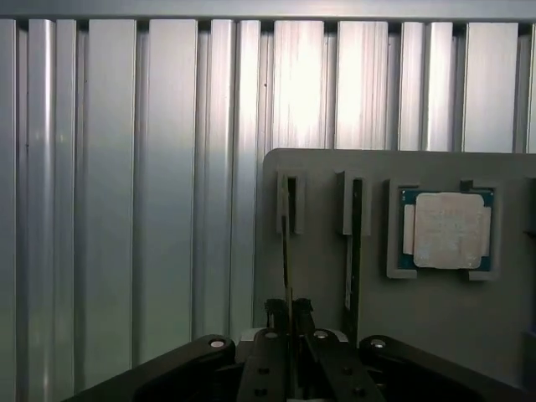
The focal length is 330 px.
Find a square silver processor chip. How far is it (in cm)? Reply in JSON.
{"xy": [448, 231], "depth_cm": 18.5}
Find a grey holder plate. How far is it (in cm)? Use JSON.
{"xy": [426, 326], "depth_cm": 20.0}
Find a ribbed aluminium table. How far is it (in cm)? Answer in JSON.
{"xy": [125, 209], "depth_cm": 21.1}
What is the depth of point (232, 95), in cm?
20.9
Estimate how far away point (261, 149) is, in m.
0.209
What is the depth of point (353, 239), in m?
0.187
